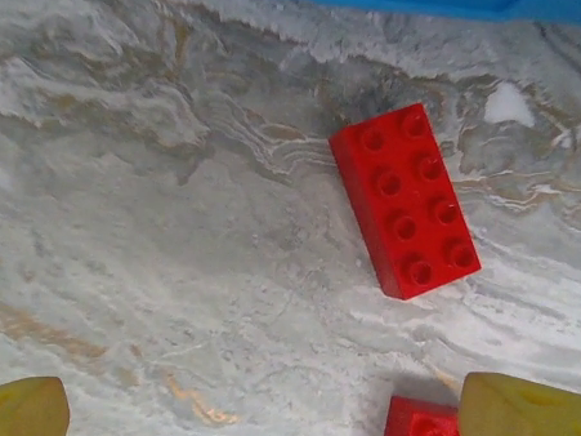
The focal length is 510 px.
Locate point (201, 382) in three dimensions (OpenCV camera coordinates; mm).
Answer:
(-33, 60, 182)

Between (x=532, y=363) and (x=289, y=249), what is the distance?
0.11 m

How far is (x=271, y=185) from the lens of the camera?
7.52 inches

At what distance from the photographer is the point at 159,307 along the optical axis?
181 millimetres

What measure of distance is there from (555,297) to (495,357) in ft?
0.12

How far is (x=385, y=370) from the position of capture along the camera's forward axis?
19.6 centimetres

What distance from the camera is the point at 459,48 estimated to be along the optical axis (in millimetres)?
209

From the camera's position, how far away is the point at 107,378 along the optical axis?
0.18m

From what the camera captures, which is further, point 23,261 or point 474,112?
point 474,112

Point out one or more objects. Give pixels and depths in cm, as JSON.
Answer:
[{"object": "red brick", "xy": [405, 200], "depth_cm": 18.1}]

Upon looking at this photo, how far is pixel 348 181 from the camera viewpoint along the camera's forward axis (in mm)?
190

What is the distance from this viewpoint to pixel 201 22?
18.9cm

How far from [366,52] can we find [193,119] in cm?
7.3

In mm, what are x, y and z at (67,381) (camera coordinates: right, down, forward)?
(-79, 58, 173)

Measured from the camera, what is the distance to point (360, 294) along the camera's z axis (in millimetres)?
195

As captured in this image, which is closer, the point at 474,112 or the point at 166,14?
the point at 166,14

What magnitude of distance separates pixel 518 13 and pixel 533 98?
4.3 centimetres
